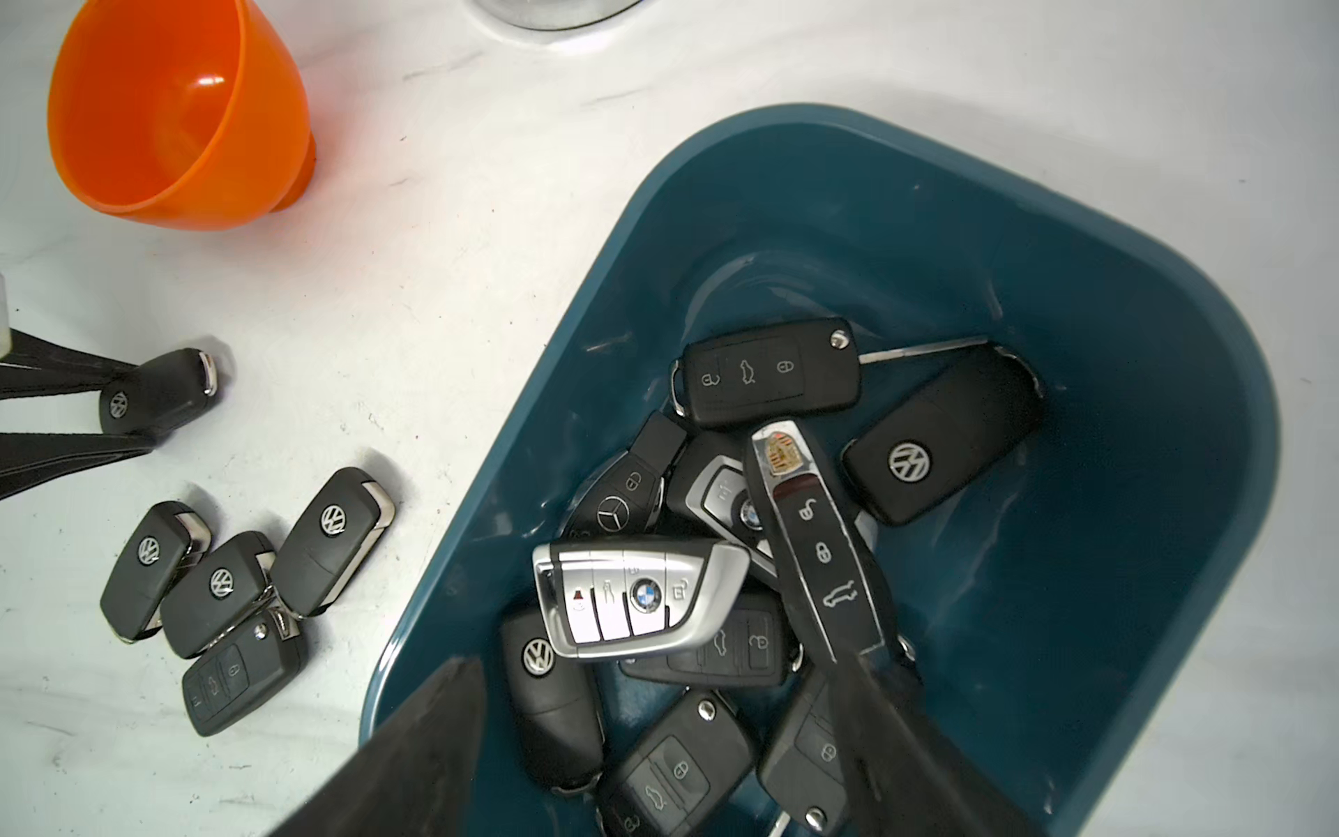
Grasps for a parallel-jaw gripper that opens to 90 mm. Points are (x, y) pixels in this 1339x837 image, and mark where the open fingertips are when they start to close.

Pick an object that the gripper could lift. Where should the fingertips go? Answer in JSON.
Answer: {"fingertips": [[639, 502], [646, 686]]}

